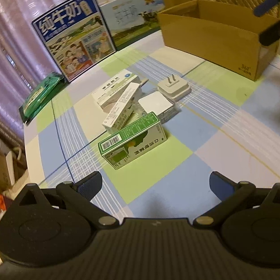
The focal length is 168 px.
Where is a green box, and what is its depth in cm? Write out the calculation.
Location: (133, 140)
Opposite edges: (104, 158), (161, 124)
Size in the image = sqrt((161 - 104)^2 + (158 - 124)^2) = 66 px
Actual size: about 11.3 cm
Depth = focal length * actual size / size in the image = 168 * 11.3 / 66 = 28.8 cm
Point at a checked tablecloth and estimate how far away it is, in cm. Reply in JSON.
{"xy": [235, 132], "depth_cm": 29.1}
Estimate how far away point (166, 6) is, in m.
0.694
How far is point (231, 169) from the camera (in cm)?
25.6
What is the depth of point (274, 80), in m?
0.342
